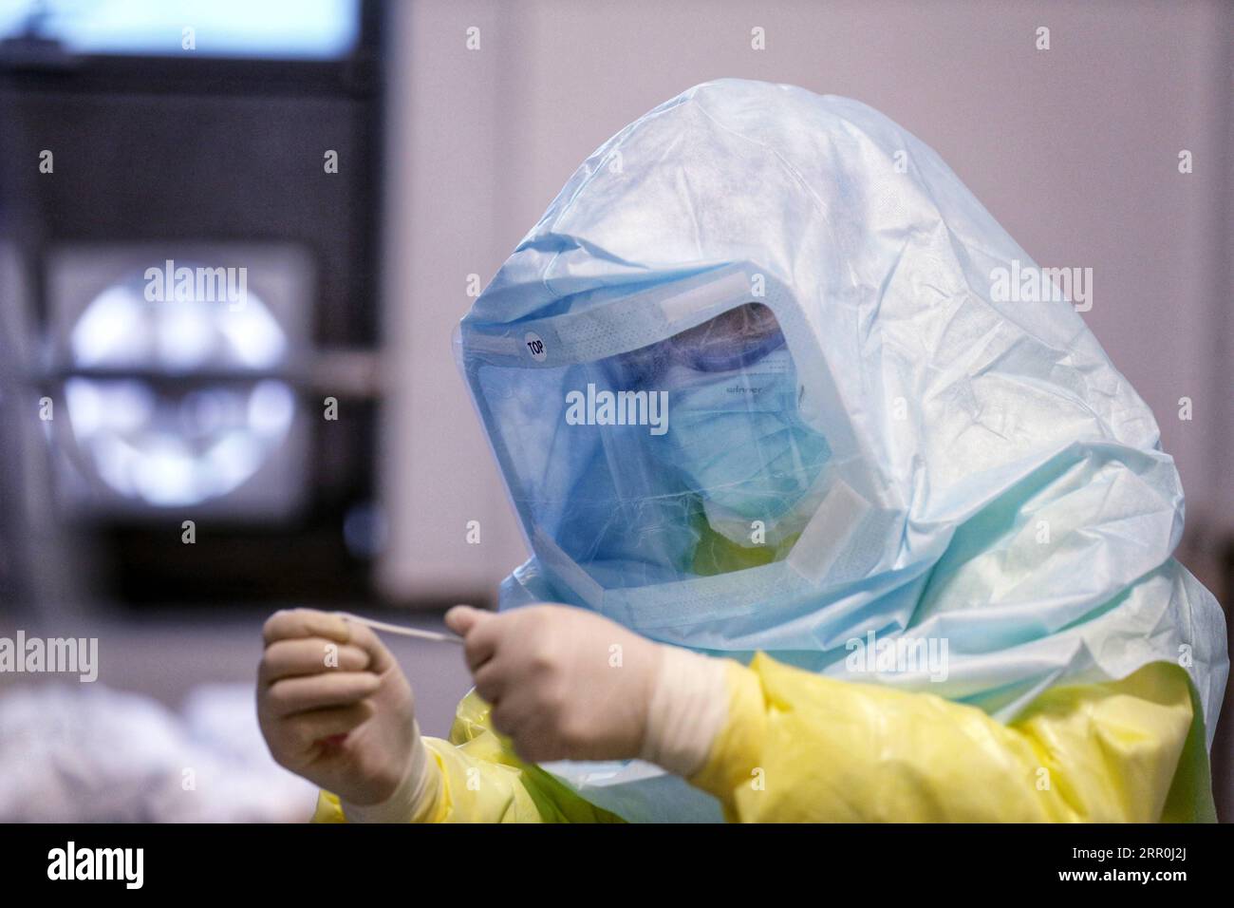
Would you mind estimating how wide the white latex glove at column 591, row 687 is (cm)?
I'd say 8.0 cm.
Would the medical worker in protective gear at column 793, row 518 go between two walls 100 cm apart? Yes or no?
yes
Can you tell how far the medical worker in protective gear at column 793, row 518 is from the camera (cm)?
I'd estimate 109.7 cm.
